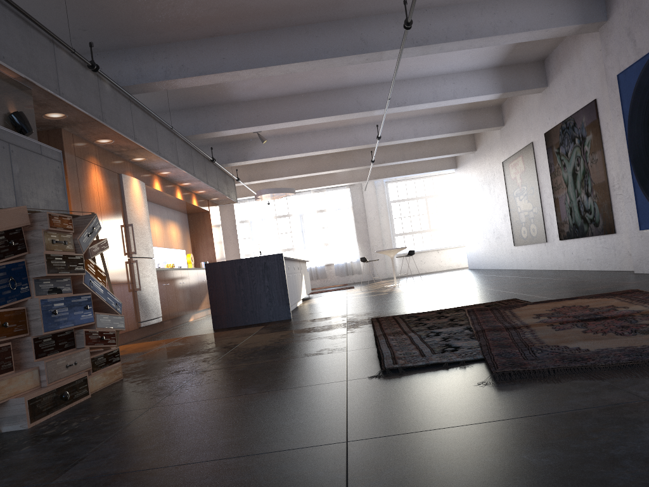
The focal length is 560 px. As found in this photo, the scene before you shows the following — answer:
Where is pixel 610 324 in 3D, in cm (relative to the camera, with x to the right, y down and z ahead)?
(168, 44, 360)

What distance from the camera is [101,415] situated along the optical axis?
312 centimetres

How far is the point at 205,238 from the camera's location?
44.7ft

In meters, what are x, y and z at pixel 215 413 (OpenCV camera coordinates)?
(-0.66, 0.78, 2.78)

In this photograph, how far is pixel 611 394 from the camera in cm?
217

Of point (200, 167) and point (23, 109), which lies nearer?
point (23, 109)

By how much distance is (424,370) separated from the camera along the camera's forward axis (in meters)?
3.12

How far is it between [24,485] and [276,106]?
30.2 feet

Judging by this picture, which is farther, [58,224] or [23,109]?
[23,109]

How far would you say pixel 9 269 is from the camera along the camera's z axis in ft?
10.7

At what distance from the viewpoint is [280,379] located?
3450 millimetres

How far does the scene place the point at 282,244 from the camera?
865 inches

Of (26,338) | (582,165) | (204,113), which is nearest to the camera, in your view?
(26,338)

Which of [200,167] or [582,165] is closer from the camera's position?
[582,165]

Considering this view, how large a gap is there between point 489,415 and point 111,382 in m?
3.13

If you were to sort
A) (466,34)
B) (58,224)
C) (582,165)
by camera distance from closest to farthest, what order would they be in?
1. (58,224)
2. (466,34)
3. (582,165)

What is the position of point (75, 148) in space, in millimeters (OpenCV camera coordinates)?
(-3366, -1321, 6925)

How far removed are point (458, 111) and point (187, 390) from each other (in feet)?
37.5

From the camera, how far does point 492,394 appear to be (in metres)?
2.41

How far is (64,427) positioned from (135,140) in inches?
218

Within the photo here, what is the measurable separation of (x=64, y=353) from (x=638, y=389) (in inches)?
131

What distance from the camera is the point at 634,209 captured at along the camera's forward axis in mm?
7617

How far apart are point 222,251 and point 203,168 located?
3468 millimetres
